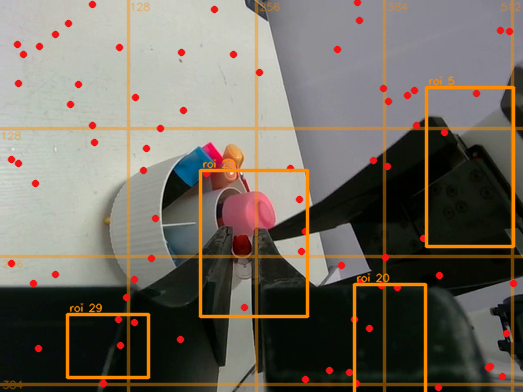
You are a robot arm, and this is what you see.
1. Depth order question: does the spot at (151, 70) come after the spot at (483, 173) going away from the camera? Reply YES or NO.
YES
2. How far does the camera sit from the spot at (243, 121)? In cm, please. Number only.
60
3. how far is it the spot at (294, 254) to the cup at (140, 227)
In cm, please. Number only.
46
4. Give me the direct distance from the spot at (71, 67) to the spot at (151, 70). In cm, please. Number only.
11
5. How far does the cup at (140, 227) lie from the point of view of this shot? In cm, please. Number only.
28
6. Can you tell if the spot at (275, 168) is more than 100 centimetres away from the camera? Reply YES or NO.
NO
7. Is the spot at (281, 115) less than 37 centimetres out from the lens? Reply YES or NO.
NO
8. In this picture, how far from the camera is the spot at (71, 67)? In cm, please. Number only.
33
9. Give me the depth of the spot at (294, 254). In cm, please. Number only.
69
